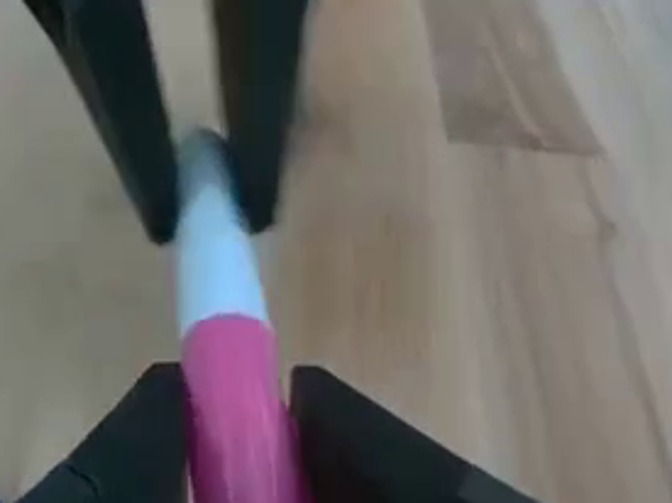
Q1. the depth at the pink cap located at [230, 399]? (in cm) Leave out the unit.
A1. 9.4

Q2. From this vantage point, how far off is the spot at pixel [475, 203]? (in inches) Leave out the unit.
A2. 7.8

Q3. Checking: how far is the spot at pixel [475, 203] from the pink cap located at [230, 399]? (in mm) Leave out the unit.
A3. 116

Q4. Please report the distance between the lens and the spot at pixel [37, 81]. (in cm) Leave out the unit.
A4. 20.0

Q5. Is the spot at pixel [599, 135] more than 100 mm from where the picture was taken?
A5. yes

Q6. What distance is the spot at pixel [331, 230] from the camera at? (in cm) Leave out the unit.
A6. 18.4

